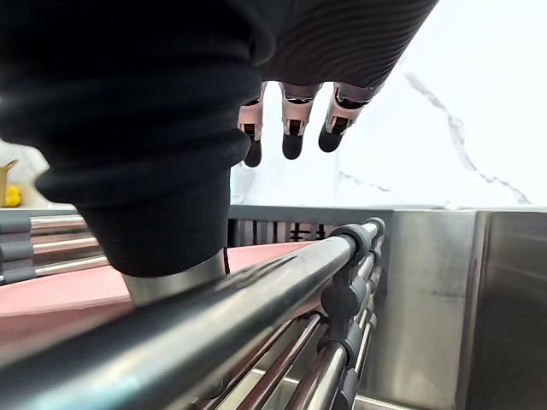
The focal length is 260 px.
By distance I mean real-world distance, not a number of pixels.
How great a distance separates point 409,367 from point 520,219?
11.3 centimetres

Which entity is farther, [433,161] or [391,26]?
[433,161]

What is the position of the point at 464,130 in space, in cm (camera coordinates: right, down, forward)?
(27.1, -11.4, 35.2)

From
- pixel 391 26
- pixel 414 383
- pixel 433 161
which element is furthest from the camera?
pixel 433 161

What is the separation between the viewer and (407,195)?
378mm

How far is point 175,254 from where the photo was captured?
0.178ft

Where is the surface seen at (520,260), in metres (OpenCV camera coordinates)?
(0.131, 0.024, 0.132)

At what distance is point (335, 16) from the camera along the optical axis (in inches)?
2.53

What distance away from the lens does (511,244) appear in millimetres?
135

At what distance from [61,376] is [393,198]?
0.416m

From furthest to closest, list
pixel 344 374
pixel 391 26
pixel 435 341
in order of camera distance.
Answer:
pixel 435 341, pixel 344 374, pixel 391 26

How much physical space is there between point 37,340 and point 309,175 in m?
0.402

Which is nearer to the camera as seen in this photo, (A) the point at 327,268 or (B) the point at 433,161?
(A) the point at 327,268

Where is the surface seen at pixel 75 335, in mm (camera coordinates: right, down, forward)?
(-29, 18, 39)

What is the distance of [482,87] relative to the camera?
344mm

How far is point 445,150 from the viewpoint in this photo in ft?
1.182

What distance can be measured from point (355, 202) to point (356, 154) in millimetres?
77

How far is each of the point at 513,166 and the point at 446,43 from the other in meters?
0.192

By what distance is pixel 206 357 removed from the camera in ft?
0.138

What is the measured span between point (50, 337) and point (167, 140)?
9.0cm

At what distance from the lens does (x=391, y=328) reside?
0.163 meters

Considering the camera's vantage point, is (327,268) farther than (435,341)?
No

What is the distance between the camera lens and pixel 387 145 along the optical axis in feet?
1.285
